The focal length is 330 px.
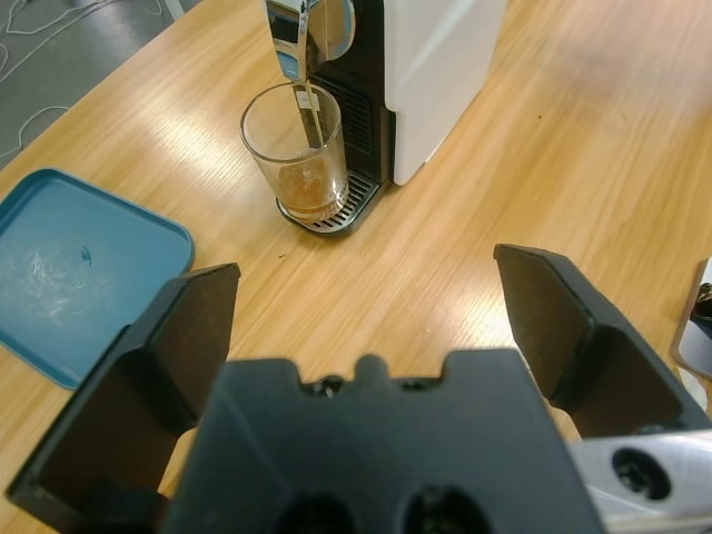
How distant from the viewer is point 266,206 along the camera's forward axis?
13.41 inches

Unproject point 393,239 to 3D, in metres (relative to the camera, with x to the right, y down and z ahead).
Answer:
(0.029, -0.047, 0.320)

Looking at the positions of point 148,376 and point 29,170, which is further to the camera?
point 29,170

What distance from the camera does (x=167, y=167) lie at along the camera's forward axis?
365 mm

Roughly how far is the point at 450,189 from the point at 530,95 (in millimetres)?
161

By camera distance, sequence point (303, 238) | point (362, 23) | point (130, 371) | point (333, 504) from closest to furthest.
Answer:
point (333, 504) < point (130, 371) < point (362, 23) < point (303, 238)

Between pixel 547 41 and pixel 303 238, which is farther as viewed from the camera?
pixel 547 41

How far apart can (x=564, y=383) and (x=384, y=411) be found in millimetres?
57

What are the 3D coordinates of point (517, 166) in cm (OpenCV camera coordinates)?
(16.0, -12.6, 34.1)

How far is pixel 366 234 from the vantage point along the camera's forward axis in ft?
1.06

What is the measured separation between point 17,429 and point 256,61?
46.3 centimetres

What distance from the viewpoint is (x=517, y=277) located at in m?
0.10

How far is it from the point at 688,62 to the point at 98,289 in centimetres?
71.0

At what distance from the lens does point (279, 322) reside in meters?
0.30

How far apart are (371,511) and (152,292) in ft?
1.10

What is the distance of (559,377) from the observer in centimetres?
8.2

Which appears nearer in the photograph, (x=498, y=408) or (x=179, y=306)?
(x=498, y=408)

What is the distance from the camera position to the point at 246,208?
341 mm

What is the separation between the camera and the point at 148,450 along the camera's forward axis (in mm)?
74

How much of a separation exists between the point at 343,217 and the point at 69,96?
2.04 m

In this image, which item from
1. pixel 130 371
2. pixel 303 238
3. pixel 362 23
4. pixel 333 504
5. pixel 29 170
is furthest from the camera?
pixel 29 170

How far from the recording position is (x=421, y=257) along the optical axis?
12.29 inches

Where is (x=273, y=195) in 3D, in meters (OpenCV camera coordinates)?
(-0.094, -0.097, 0.345)
